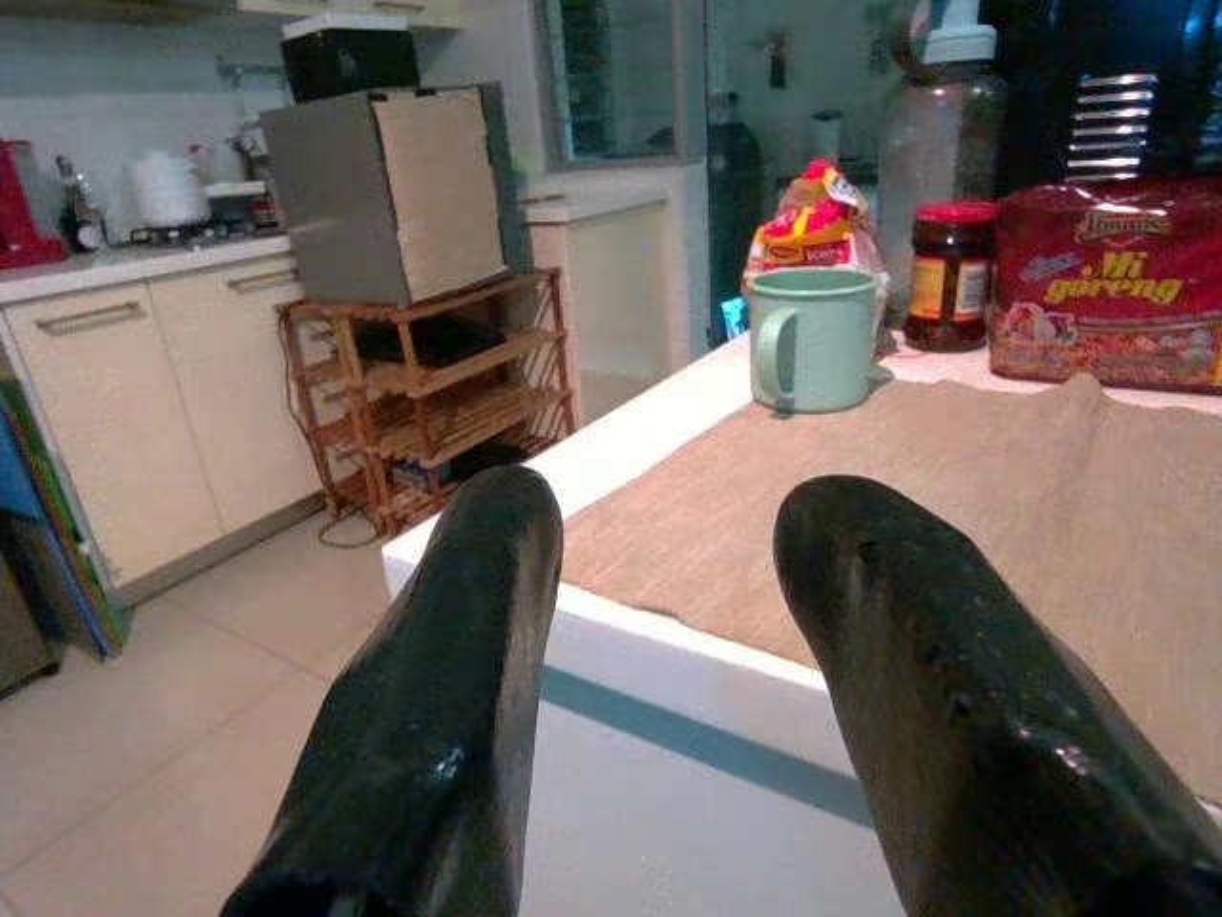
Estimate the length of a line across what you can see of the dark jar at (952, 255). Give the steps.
Physical size ≈ 10.4 cm
Opposite edges: (944, 350), (958, 201)
Apparent size = sqrt((958 - 944)^2 + (350 - 201)^2) = 150 px
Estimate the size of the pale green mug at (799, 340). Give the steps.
Physical size ≈ 7.8 cm
Opposite edges: (751, 340), (873, 340)
Apparent size = 873 - 751 = 122 px
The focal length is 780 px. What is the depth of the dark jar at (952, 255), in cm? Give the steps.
Depth = focal length * physical size / apparent size = 780 * 10.4 / 150 = 54.1 cm
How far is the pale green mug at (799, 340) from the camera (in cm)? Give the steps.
Depth = focal length * physical size / apparent size = 780 * 7.8 / 122 = 49.9 cm
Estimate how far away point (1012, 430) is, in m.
0.426
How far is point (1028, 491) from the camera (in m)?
0.363
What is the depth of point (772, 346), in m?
0.460
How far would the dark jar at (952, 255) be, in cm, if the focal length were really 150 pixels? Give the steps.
Depth = focal length * physical size / apparent size = 150 * 10.4 / 150 = 10.4 cm
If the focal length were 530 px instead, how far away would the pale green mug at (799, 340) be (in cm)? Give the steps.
Depth = focal length * physical size / apparent size = 530 * 7.8 / 122 = 33.9 cm
